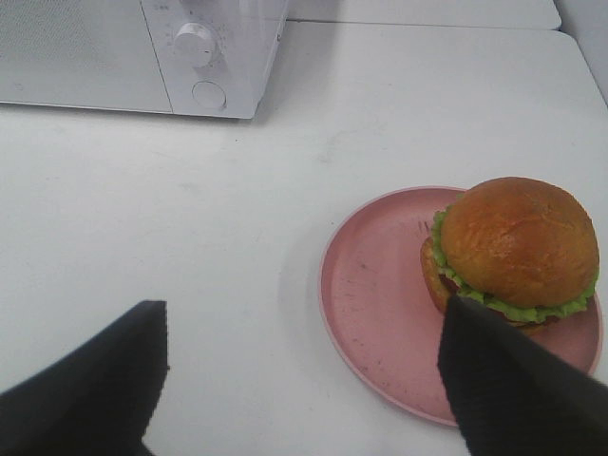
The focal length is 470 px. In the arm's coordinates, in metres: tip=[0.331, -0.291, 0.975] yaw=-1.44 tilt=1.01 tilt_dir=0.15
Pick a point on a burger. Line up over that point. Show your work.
Burger: pixel (518, 248)
Going straight down, the gripper lands: below the image
Error right in the image ≈ 0.142 m
Error up in the image ≈ 0.121 m
Image right, in the arm's axes = (cos(yaw), sin(yaw)) = (cos(-1.44), sin(-1.44)) = (0.130, -0.991)
Image up, in the arm's axes = (-sin(yaw), cos(yaw)) = (0.991, 0.130)
Move = error right * image right + error up * image up = 0.142 * (0.130, -0.991) + 0.121 * (0.991, 0.130) = (0.138, -0.125) m
Target = tip + move = (0.331, -0.291) + (0.138, -0.125) = (0.469, -0.416) m
Length of the move = sqrt(0.138^2 + (-0.125)^2) = 0.186 m
Already lined up (within 0.02 m)? 0.186 >= 0.02, so no
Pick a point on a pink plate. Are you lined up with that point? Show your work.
Pink plate: pixel (381, 294)
Going straight down, the gripper lands: below the image
Error right in the image ≈ 0.067 m
Error up in the image ≈ 0.137 m
Image right, in the arm's axes = (cos(yaw), sin(yaw)) = (cos(-1.44), sin(-1.44)) = (0.130, -0.991)
Image up, in the arm's axes = (-sin(yaw), cos(yaw)) = (0.991, 0.130)
Move = error right * image right + error up * image up = 0.067 * (0.130, -0.991) + 0.137 * (0.991, 0.130) = (0.144, -0.049) m
Target = tip + move = (0.331, -0.291) + (0.144, -0.049) = (0.475, -0.340) m
Length of the move = sqrt(0.144^2 + (-0.049)^2) = 0.152 m
Lined up (within 0.02 m)? 0.152 >= 0.02, so no
